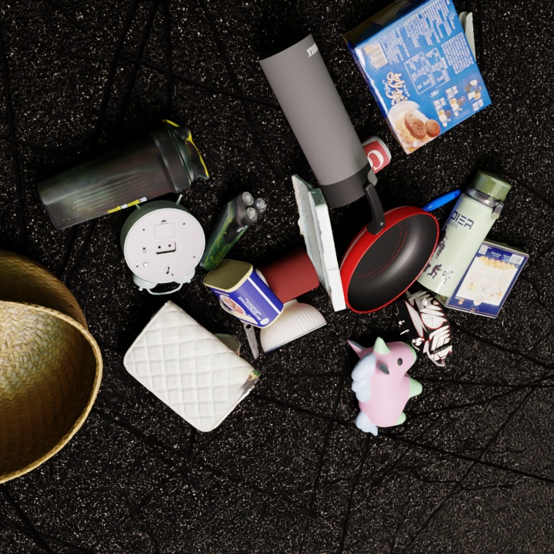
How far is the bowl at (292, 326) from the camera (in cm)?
121.0
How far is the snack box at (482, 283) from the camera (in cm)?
137.1
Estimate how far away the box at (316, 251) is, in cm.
112.7
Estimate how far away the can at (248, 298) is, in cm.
111.8
